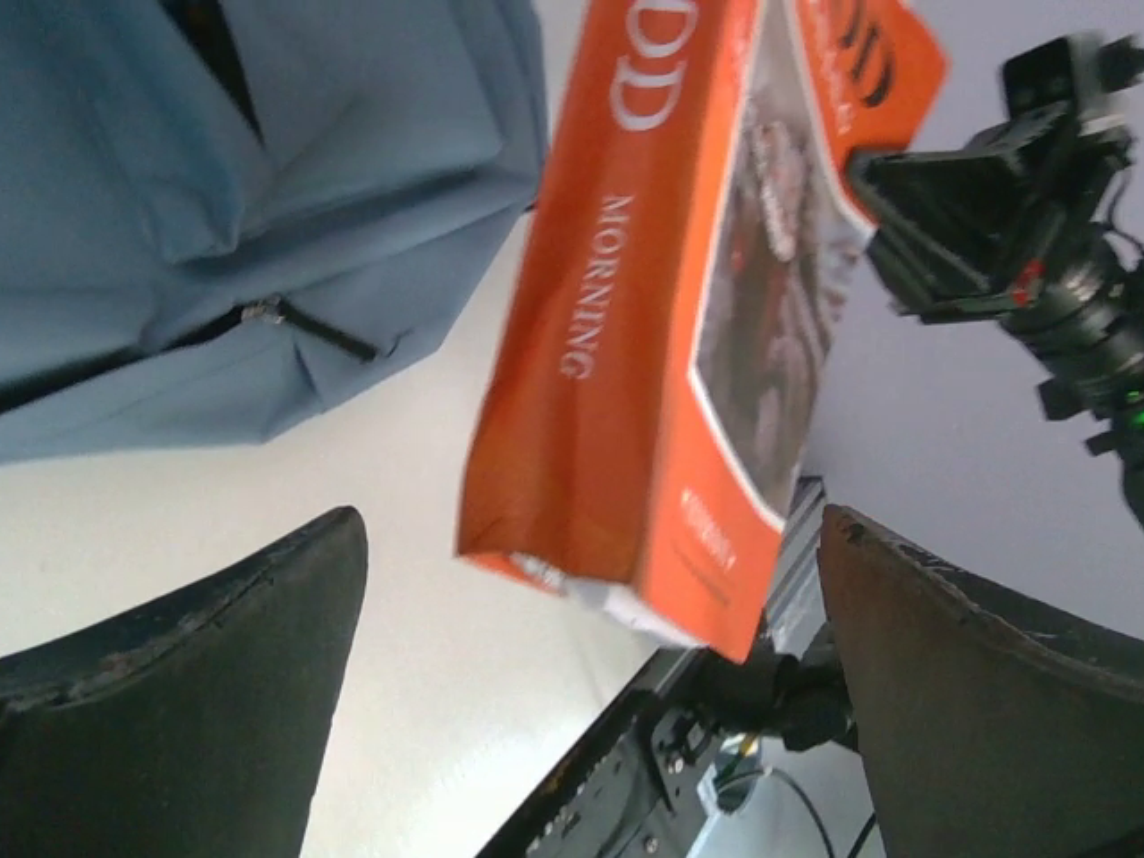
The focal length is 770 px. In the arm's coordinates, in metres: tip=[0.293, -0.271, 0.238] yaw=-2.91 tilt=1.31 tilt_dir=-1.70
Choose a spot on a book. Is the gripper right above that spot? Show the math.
Book: pixel (644, 304)
Spot straight below the gripper: (591, 523)
Gap right in the picture: about -0.002 m
Gap up in the picture: about 0.041 m
Picture right, in the arm's axes = (cos(yaw), sin(yaw)) = (cos(-2.91), sin(-2.91)) = (-0.973, -0.230)
Picture up, in the arm's axes = (-sin(yaw), cos(yaw)) = (0.230, -0.973)
Move = gap right * picture right + gap up * picture up = -0.002 * (-0.973, -0.230) + 0.041 * (0.230, -0.973) = (0.011, -0.039) m
Goal = tip + move = (0.293, -0.271) + (0.011, -0.039) = (0.304, -0.310) m
Length of the move = sqrt(0.011^2 + (-0.039)^2) = 0.041 m
Lined up (within 0.02 m)? 0.041 >= 0.02, so no
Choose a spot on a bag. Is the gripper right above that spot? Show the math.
Bag: pixel (104, 197)
Spot straight below the gripper: (591, 523)
Gap right in the picture: about -0.032 m
Gap up in the picture: about 0.132 m
Picture right, in the arm's axes = (cos(yaw), sin(yaw)) = (cos(-2.91), sin(-2.91)) = (-0.973, -0.230)
Picture up, in the arm's axes = (-sin(yaw), cos(yaw)) = (0.230, -0.973)
Move = gap right * picture right + gap up * picture up = -0.032 * (-0.973, -0.230) + 0.132 * (0.230, -0.973) = (0.061, -0.121) m
Goal = tip + move = (0.293, -0.271) + (0.061, -0.121) = (0.354, -0.392) m
Length of the move = sqrt(0.061^2 + (-0.121)^2) = 0.136 m
Lined up (within 0.02 m)? 0.136 >= 0.02, so no
